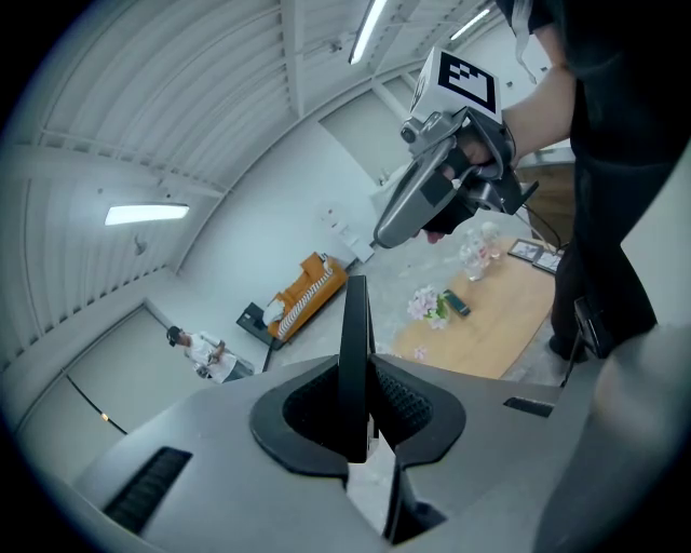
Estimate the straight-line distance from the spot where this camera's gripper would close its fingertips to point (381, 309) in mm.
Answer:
1787

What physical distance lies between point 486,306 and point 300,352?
98.79 inches

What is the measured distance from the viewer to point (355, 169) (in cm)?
269.7

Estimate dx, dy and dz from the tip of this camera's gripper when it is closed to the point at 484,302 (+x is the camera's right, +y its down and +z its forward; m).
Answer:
(0.581, 0.069, 0.479)

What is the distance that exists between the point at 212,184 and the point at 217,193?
0.696 feet

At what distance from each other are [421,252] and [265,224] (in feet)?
8.654

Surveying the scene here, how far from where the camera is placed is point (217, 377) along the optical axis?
138.8 centimetres

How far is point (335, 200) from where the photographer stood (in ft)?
9.243

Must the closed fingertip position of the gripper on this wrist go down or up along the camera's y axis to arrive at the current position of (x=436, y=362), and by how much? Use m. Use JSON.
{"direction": "down", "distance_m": 0.308}

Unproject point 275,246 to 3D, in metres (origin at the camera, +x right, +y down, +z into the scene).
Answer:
(-1.364, -0.524, 2.853)

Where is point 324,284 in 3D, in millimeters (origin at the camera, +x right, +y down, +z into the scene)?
(-413, 160, 2673)

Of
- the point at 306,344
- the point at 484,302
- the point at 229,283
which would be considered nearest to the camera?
the point at 484,302

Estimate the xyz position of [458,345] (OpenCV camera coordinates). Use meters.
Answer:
(0.443, 0.286, 0.561)

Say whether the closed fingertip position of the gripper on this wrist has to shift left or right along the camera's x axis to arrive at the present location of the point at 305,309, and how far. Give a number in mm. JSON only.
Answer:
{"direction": "left", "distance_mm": 759}

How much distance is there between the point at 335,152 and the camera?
253.8 cm

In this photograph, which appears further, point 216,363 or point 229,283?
point 229,283

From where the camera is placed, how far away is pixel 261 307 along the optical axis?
312.7 cm

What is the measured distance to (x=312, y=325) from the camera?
2.753m

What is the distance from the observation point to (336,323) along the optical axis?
2.280 meters

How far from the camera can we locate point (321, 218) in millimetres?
2697

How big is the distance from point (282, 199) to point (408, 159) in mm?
2557

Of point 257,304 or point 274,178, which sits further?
point 257,304

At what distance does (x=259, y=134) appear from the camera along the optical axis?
1.937 m

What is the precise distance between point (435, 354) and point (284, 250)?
290.3 cm

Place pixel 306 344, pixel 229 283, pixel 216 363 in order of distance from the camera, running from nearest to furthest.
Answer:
pixel 216 363, pixel 306 344, pixel 229 283

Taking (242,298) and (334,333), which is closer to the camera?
(334,333)

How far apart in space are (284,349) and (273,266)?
1.629m
